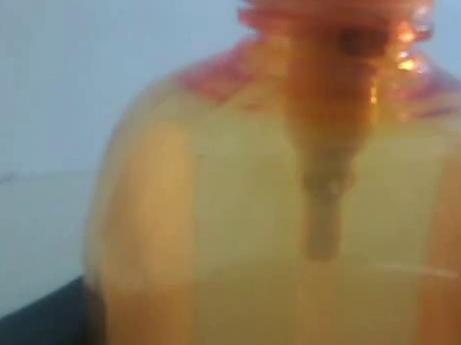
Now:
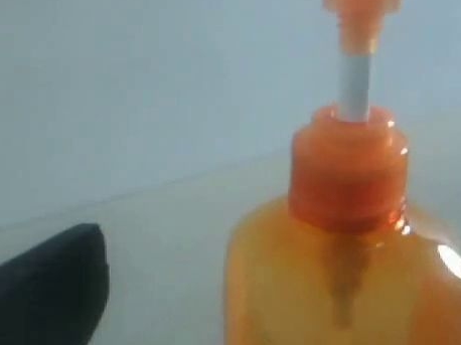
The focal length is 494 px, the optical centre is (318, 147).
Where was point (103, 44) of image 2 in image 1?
out of view
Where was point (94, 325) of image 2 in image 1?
on the gripper
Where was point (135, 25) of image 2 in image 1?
out of view
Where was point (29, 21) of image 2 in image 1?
out of view
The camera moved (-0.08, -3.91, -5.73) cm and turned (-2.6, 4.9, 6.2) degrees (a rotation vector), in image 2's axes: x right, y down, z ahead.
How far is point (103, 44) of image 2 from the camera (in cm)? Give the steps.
In image 1: out of view, so can't triangulate
Estimated depth ≈ 50.9 cm
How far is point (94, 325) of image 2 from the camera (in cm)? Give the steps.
In image 1: it moves with the camera, so can't triangulate
Estimated depth ≈ 11.2 cm
